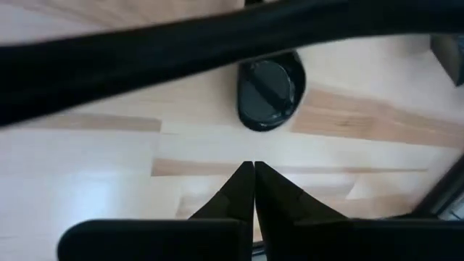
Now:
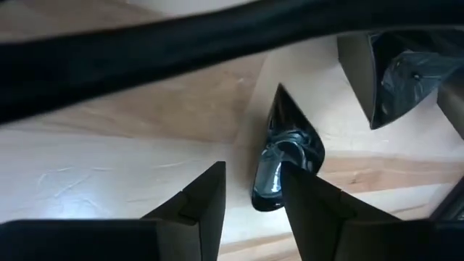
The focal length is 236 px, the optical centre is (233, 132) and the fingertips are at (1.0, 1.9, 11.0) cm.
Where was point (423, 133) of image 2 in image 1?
[415, 81]
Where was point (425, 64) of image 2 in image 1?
out of view
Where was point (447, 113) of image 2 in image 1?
[443, 62]
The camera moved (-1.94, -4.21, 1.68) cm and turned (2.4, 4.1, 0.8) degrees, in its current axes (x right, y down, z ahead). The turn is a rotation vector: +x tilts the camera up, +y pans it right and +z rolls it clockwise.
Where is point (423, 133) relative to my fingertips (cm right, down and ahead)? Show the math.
In image 1: (415, 81)
Lens distortion: small
Without the rotation = (415, 81) rotated by (-2.4, -4.1, -0.8) degrees = (388, 91)
Parallax in y = 91 - 133 = -42 px
Pixels from centre = 91 - 132 = -41 px
Depth = (focal length * move down - pixels from centre * move ahead) / parallax = (236 * (-4.21) - (-41) * 1.68) / (-42) = (-993.56 - (-68.88)) / (-42) = -924.68 / (-42) = 22.0 cm
Right of the camera: about 17.9 cm
Down from the camera: about 0.0 cm
Offset = (right, down, depth) - fingertips = (17.9, 0.0, 22.0) - (1.0, 1.9, 11.0) = (16.9, -1.9, 11.0) cm
Would closing now pinch that exact spot? no
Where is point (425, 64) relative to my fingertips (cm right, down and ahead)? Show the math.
In image 1: out of view, so can't triangulate
Estimated depth: about 9.8 cm
Right of the camera = (x - centre x) * depth / focal length = (425 - 233) * 9.8 / 236 = 8.0 cm
Down from the camera = (y - centre y) * depth / focal length = (64 - 132) * 9.8 / 236 = -2.8 cm
Offset = (right, down, depth) - fingertips = (8.0, -2.8, 9.8) - (1.0, 1.9, 11.0) = (7.0, -4.7, -1.2) cm
Would closing now pinch that exact spot? no
